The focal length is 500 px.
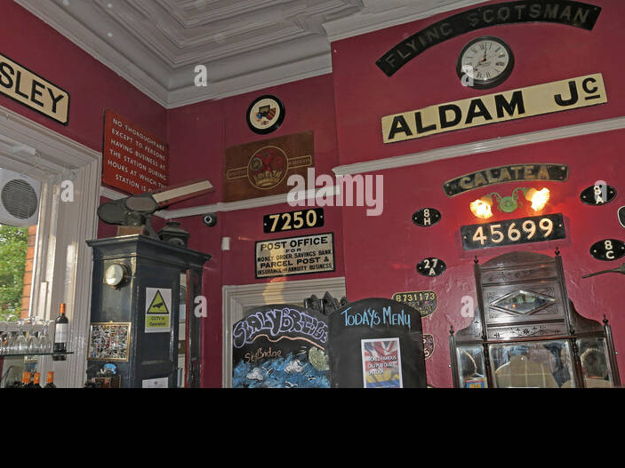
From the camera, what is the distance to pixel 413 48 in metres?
4.80

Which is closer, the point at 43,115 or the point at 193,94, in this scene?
the point at 43,115

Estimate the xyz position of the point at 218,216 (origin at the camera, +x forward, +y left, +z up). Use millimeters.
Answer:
(5798, 1071, 203)

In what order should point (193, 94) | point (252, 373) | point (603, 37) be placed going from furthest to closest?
point (193, 94)
point (603, 37)
point (252, 373)

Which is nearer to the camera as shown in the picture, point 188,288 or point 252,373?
point 252,373

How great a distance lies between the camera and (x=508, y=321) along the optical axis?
385 cm

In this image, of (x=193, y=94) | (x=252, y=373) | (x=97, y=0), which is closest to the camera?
(x=252, y=373)

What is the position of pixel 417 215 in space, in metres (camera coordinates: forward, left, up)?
(4.38, -0.93, 0.16)

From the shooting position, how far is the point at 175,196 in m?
5.21

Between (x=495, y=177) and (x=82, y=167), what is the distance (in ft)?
12.7

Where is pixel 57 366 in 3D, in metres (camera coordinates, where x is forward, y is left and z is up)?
(4.39, 2.17, -1.13)

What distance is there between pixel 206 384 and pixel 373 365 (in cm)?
325

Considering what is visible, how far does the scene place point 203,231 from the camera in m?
5.82

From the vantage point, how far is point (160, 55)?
585cm

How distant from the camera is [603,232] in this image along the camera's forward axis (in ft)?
12.4

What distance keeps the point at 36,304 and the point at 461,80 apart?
14.3 ft

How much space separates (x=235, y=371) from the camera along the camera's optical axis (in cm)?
347

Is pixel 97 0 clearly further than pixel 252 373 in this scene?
Yes

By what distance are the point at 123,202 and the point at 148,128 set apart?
1.50 meters

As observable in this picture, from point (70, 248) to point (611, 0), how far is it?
210 inches

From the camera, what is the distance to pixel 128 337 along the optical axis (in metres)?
4.38

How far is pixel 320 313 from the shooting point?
351 cm

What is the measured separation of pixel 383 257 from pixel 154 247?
83.3 inches
